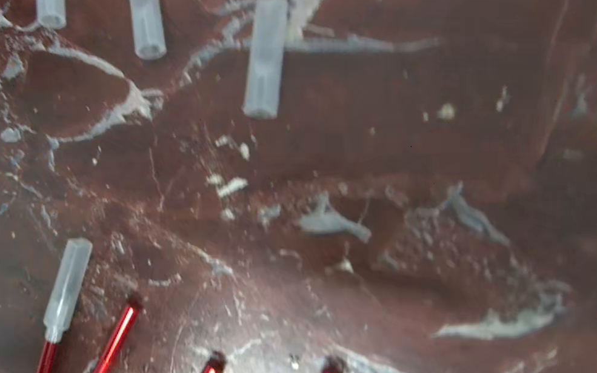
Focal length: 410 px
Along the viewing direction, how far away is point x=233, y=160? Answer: 16.7cm
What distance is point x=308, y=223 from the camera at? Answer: 16.4cm
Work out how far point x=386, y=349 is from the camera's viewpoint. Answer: 16.2cm
